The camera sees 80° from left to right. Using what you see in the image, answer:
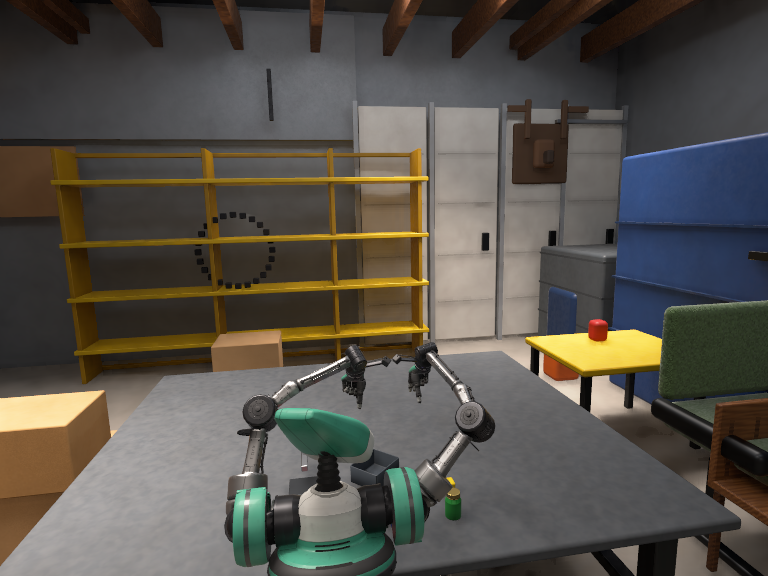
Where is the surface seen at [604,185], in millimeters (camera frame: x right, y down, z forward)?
(3149, -1464, 6567)

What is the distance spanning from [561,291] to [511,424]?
12.475 ft

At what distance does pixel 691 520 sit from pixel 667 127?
18.240 ft

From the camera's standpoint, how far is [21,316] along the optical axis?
228.81 inches

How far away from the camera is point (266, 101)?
575.4 centimetres

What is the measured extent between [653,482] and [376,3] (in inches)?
230.53

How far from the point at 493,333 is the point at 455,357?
3.273m

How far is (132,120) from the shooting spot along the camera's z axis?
5.537 m

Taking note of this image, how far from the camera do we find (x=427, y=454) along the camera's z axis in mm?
2142

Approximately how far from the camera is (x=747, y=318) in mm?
2753

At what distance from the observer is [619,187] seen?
658.4 centimetres

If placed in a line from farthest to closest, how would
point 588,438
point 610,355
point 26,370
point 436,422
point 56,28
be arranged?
point 26,370 > point 56,28 > point 610,355 > point 436,422 > point 588,438

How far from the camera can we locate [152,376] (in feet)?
17.894

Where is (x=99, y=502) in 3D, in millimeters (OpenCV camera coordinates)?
(-1136, 857, 1836)

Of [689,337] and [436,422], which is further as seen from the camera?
[689,337]

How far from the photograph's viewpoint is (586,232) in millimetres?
6636

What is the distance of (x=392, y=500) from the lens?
3.987 ft

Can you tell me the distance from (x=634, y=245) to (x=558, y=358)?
169.3 centimetres

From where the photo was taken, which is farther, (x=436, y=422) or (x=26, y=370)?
(x=26, y=370)

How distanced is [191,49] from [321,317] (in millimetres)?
3698

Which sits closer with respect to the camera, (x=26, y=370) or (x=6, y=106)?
(x=6, y=106)

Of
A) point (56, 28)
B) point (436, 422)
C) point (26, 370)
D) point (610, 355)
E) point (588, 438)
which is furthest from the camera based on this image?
point (26, 370)

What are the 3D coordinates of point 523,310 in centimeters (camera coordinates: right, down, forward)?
(202.2, 32.6, 666.5)
